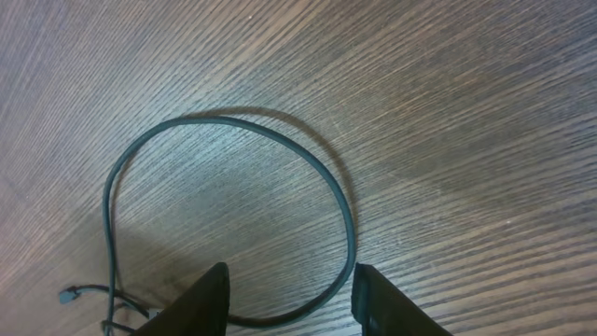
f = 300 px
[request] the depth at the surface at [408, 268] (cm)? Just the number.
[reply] 15.2
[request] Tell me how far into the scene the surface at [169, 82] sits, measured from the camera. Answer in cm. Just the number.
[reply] 17.3
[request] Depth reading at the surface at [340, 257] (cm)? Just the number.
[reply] 16.5
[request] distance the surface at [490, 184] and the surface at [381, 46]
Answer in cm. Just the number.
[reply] 7.4
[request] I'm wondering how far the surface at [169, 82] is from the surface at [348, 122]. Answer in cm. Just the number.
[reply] 10.6
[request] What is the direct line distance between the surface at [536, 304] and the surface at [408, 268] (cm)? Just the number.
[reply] 5.5
